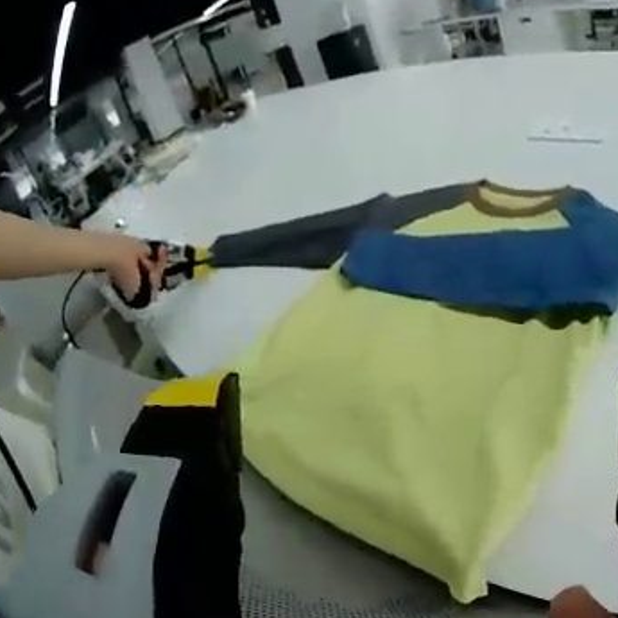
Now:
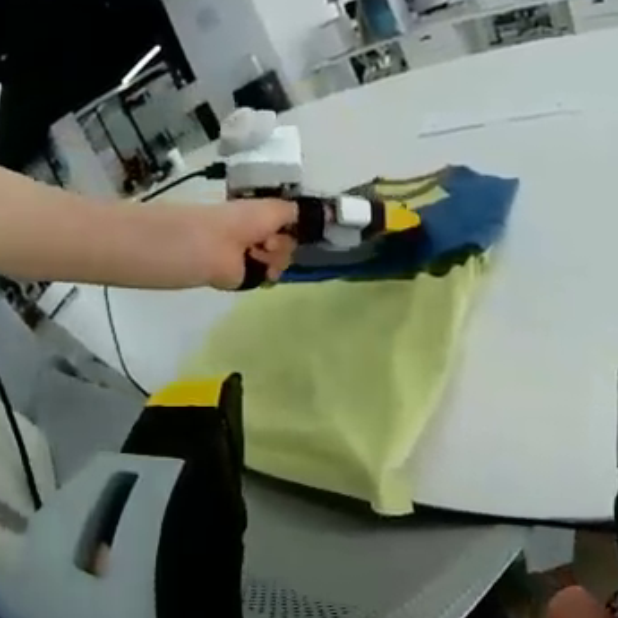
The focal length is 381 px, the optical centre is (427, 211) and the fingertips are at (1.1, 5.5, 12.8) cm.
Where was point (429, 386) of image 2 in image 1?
[531, 466]
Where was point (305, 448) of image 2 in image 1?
[377, 508]
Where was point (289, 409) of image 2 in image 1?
[359, 455]
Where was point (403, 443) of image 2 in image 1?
[496, 530]
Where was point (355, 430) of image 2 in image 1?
[440, 503]
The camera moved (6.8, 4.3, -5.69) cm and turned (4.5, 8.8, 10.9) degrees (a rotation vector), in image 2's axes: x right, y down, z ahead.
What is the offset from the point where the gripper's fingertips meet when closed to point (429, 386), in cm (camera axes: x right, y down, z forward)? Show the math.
Same point in image 1: (531, 466)
Lens distortion: too large to triangulate
Depth ≈ 25.6 cm
Right of the camera ≈ 0.1 cm
Down from the camera ≈ 12.7 cm
From the fingertips = (right, down, depth) - fingertips = (0.1, 12.7, 25.6) - (1.1, 5.5, 12.8) = (-1.0, 7.2, 12.8) cm
Between the fingers? no
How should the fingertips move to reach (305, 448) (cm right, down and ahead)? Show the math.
Same point in image 1: (377, 508)
Lens distortion: too large to triangulate
Depth ≈ 23.3 cm
Right of the camera ≈ -9.1 cm
Down from the camera ≈ 17.7 cm
From the fingertips = (right, down, depth) - fingertips = (-9.1, 17.7, 23.3) - (1.1, 5.5, 12.8) = (-10.2, 12.2, 10.5) cm
Between the fingers? no
